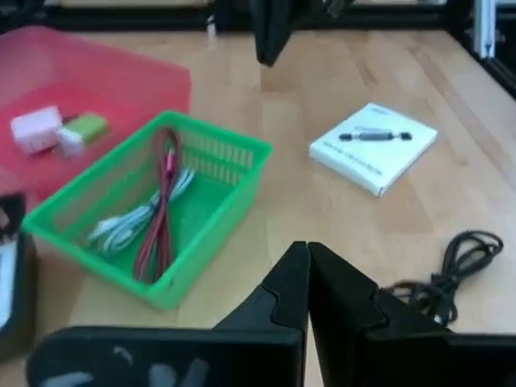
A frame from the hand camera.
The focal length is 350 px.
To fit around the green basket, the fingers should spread 11.5 cm.
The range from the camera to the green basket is 30.9 cm.
